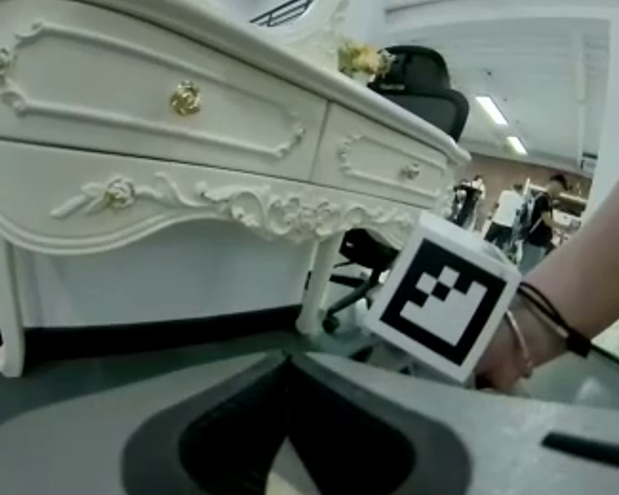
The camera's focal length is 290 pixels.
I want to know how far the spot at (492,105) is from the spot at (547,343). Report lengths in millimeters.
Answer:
5353
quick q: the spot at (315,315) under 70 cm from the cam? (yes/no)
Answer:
no
